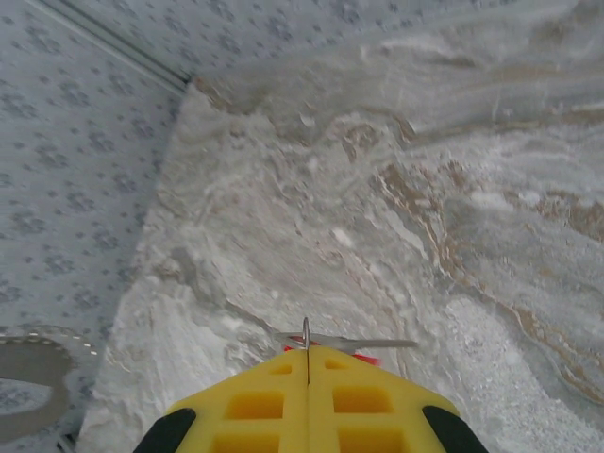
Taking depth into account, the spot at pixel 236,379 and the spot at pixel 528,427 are 30.1cm apart.
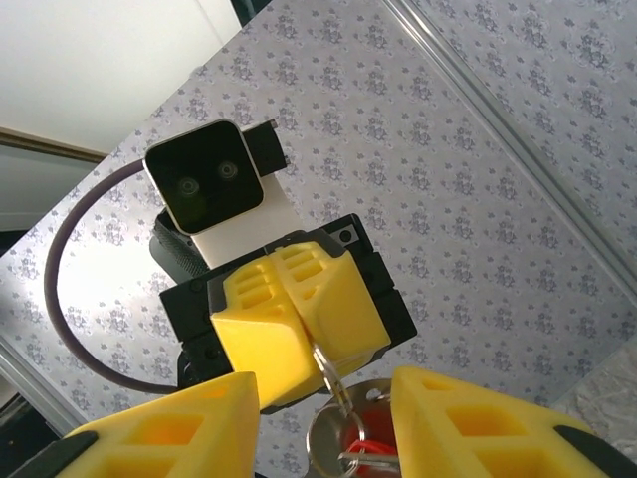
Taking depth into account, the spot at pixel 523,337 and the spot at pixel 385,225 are 36.3cm apart.
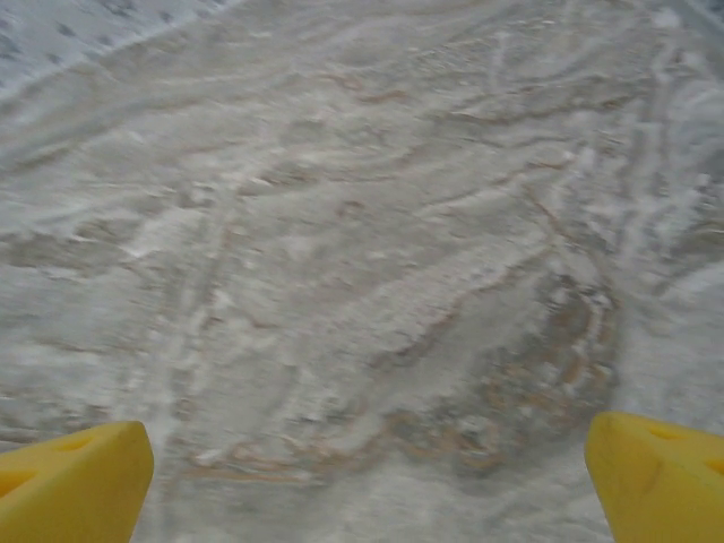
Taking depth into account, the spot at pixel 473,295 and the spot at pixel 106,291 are 21.2cm apart.
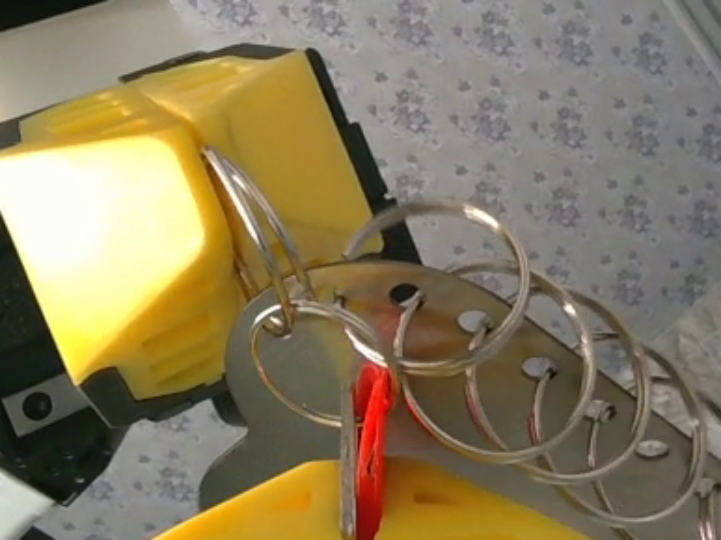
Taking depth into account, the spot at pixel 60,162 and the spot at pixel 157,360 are 3.2cm apart.
